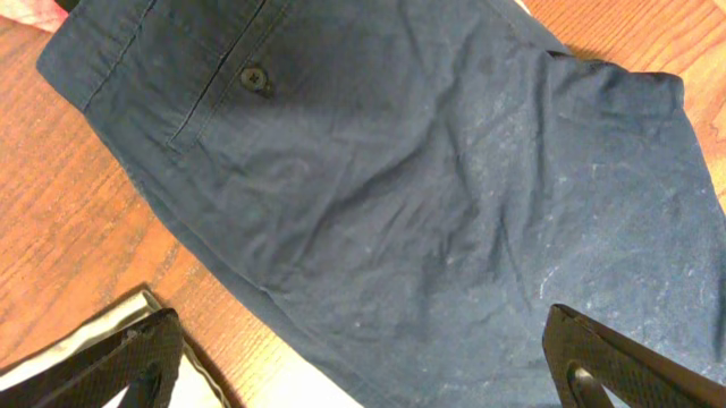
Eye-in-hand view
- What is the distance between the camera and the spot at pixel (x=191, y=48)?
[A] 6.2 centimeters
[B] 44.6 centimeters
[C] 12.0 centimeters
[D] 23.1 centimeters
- D
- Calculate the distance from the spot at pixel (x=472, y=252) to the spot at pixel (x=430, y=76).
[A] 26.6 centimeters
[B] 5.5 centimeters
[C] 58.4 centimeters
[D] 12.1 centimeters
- D
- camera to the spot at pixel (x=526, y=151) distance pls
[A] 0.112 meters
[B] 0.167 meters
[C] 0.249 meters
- C
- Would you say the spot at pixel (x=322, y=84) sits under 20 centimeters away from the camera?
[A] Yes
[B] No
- B
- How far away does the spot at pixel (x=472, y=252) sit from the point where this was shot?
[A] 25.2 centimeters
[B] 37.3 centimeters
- A
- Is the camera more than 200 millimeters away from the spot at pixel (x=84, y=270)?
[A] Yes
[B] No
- A
